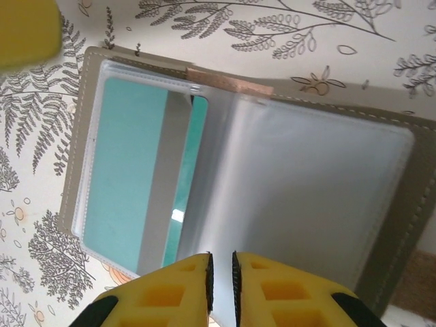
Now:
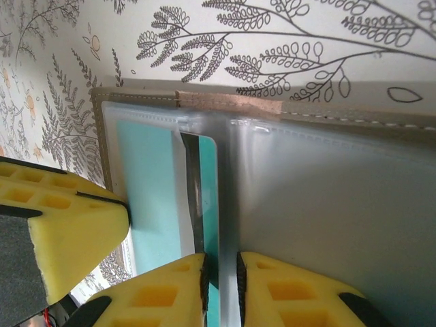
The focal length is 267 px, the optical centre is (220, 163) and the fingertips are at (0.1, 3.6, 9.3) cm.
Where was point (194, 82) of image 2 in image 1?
[194, 39]
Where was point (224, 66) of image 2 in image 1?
[223, 27]
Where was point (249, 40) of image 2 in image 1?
[247, 10]
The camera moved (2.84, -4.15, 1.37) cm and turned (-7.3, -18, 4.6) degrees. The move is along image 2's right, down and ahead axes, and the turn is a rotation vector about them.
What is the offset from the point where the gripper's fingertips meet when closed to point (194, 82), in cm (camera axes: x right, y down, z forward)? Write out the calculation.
In image 1: (194, 39)
Lens distortion: small
With the camera's turn undone = (194, 39) rotated by (7.3, 18, -4.6) degrees = (268, -8)
Disparity in y = -8 − 82 = -90 px
Pixels from centre = -8 − 163 = -171 px
Depth = (focal length × move down − pixels from centre × move ahead) / disparity = (267 × (-4.15) − (-171) × 1.37) / (-90) = (-1108.05 − (-234.27)) / (-90) = -873.78 / (-90) = 9.7 cm
Right of the camera = (x − centre x) × depth / focal length = (194 − 220) × 9.7 / 267 = -0.9 cm
Down from the camera = (y − centre y) × depth / focal length = (82 − 163) × 9.7 / 267 = -2.9 cm
Offset = (right, down, depth) − fingertips = (-0.9, -2.9, 9.7) − (0.1, 3.6, 9.3) = (-1.0, -6.5, 0.4) cm
Would the fingertips close on that exact spot? no
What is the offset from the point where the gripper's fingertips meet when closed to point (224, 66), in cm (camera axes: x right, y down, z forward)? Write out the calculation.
In image 1: (223, 27)
Lens distortion: small
With the camera's turn undone = (223, 27) rotated by (7.3, 18, -4.6) degrees = (300, -31)
Disparity in y = -31 − 66 = -97 px
Pixels from centre = -31 − 163 = -194 px
Depth = (focal length × move down − pixels from centre × move ahead) / disparity = (267 × (-4.15) − (-194) × 1.37) / (-97) = (-1108.05 − (-265.78)) / (-97) = -842.27 / (-97) = 8.7 cm
Right of the camera = (x − centre x) × depth / focal length = (224 − 220) × 8.7 / 267 = 0.1 cm
Down from the camera = (y − centre y) × depth / focal length = (66 − 163) × 8.7 / 267 = -3.2 cm
Offset = (right, down, depth) − fingertips = (0.1, -3.2, 8.7) − (0.1, 3.6, 9.3) = (0.0, -6.8, -0.6) cm
Would the fingertips close on that exact spot? no
